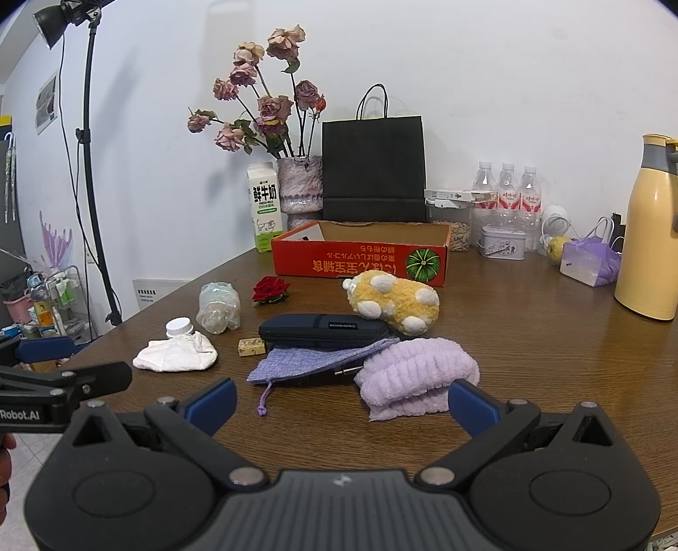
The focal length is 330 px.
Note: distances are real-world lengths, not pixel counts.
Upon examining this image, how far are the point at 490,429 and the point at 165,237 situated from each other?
131.2 centimetres

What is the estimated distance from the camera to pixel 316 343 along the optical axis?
34.3cm

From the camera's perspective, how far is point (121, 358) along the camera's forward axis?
0.36 meters

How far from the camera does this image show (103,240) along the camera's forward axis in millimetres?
1273

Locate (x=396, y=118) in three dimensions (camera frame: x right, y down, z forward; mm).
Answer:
(133, -370, 693)

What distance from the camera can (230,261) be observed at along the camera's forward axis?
777 millimetres

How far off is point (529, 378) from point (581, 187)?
0.71 m

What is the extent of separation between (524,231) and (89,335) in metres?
2.07

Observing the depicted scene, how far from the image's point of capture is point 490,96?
27.42 inches

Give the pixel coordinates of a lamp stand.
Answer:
[87,133]

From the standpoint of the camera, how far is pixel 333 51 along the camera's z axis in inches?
30.49

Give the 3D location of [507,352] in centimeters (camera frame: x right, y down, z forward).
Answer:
(19.5, 8.5, 33.2)

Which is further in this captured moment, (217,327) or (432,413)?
(217,327)

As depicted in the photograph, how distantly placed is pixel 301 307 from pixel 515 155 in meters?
0.68

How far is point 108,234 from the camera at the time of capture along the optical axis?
125.2 cm

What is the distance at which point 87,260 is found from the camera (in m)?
1.37

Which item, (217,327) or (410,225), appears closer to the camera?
(217,327)

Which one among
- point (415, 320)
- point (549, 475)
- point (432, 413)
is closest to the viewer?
point (549, 475)
